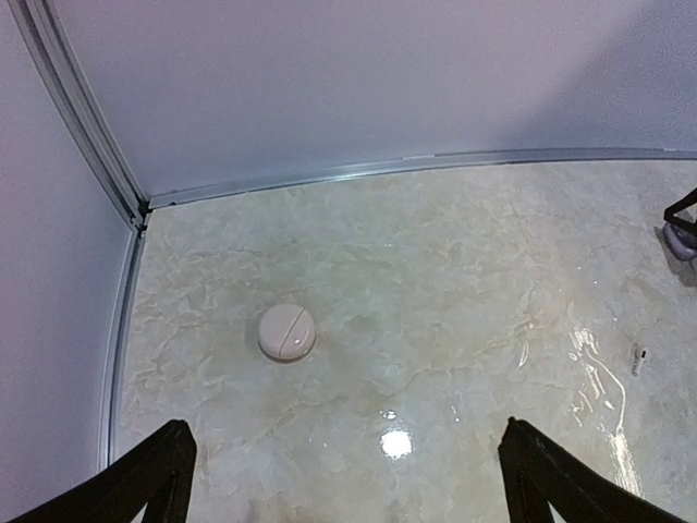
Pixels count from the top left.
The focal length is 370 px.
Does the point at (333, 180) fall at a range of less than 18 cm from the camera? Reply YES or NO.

NO

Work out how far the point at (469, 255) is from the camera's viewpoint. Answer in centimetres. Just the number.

35.9

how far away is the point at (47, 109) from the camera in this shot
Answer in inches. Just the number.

10.7

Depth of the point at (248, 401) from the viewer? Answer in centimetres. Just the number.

28.4

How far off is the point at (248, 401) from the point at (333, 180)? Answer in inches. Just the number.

10.4

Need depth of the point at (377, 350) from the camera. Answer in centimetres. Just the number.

30.7

